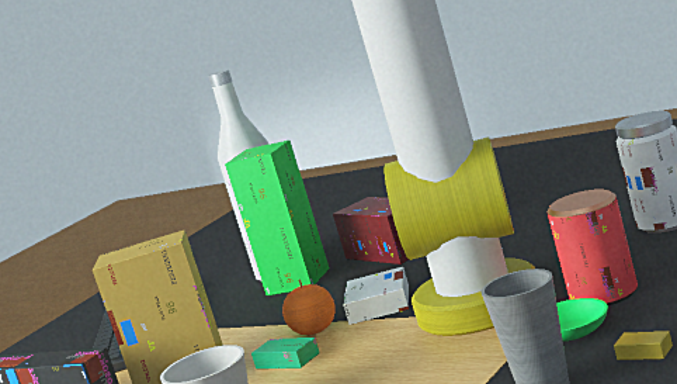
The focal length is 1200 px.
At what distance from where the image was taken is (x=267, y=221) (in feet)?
5.331

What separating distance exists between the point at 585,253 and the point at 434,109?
218 millimetres

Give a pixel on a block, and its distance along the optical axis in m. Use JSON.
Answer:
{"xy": [643, 345], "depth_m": 1.098}

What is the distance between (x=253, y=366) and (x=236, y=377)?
0.201 m

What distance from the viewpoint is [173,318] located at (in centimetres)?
135.1

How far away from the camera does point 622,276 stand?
1252mm

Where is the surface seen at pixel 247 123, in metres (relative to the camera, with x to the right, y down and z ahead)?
(-0.128, -0.097, 1.708)

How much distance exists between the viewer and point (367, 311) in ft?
4.697

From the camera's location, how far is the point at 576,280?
4.134 ft

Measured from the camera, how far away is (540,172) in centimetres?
187.8

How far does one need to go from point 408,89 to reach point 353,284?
33.1 centimetres

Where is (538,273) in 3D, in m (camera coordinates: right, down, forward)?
(0.183, 0.075, 1.097)

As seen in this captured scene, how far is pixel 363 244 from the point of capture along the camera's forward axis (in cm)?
167.3

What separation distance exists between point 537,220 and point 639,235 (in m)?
0.210

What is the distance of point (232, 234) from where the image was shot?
2.079m
